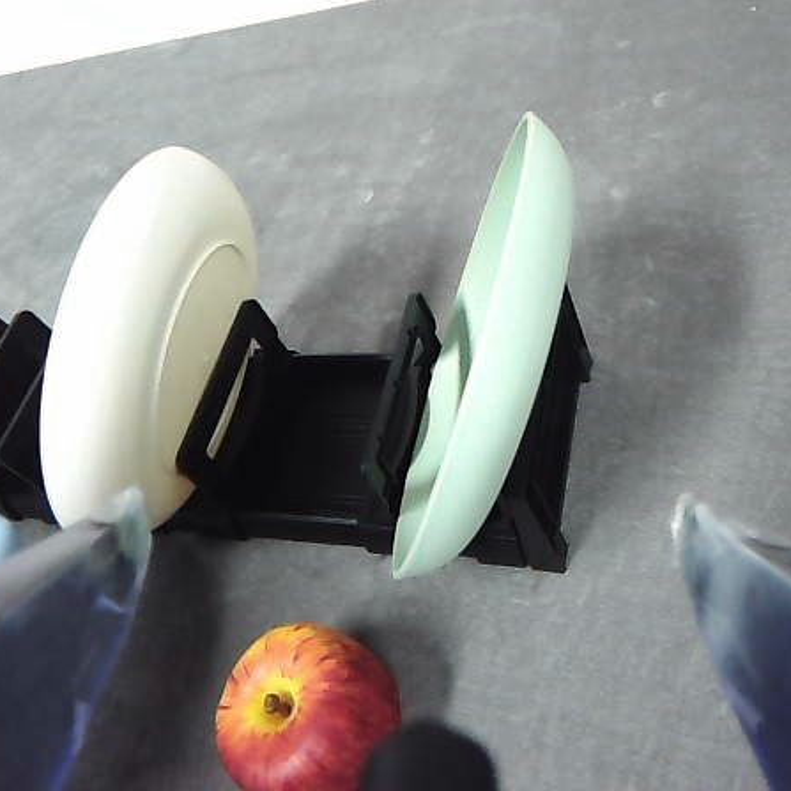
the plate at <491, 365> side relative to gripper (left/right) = Right.
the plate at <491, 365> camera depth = 250mm.
